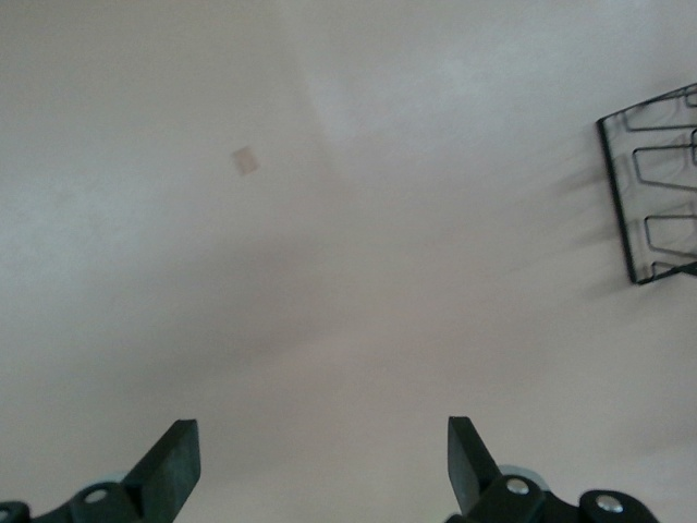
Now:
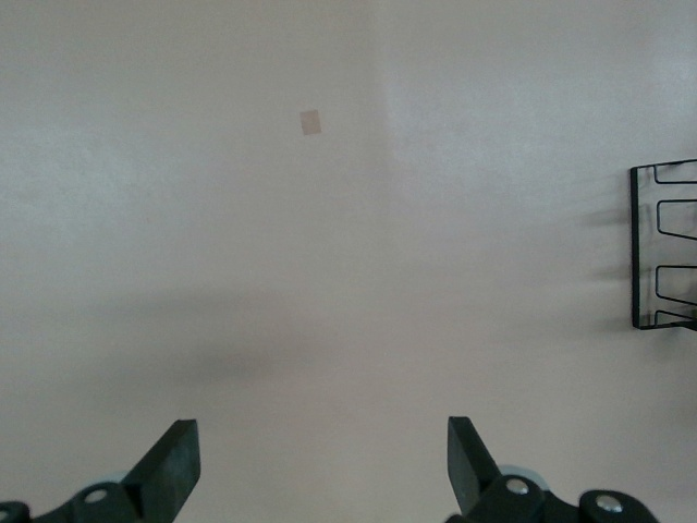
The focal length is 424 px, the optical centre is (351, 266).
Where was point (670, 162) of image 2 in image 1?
[639, 104]
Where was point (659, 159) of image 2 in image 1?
[626, 103]
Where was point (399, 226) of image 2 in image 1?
[365, 242]
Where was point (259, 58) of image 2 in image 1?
[173, 106]
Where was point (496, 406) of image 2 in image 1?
[506, 393]
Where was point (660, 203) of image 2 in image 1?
[636, 151]
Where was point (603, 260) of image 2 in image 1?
[586, 224]
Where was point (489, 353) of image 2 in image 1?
[488, 344]
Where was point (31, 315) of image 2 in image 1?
[30, 415]
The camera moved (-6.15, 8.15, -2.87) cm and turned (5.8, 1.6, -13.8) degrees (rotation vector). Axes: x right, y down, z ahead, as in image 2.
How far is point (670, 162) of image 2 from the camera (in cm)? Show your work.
Match in image 1: (639, 104)
Lens distortion: small
With the camera's turn undone = (639, 104) rotated by (-5.8, -1.6, 13.8) degrees = (639, 221)
Shift in y = 221 - 162 = 59 px
Pixels from centre = 221 - 266 = -45 px
Depth = (focal length * move down - pixels from centre * move ahead) / shift = (424 * 8.15 - (-45) * (-2.87)) / 59 = (3455.6 - 129.15) / 59 = 3326.45 / 59 = 56.4 cm
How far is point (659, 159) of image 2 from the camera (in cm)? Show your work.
Match in image 1: (626, 103)
Lens distortion: small
With the camera's turn undone = (626, 103) rotated by (-5.8, -1.6, 13.8) degrees = (627, 218)
Shift in y = 218 - 159 = 59 px
Pixels from centre = 218 - 266 = -48 px
Depth = (focal length * move down - pixels from centre * move ahead) / shift = (424 * 8.15 - (-48) * (-2.87)) / 59 = (3455.6 - 137.76) / 59 = 3317.84 / 59 = 56.2 cm
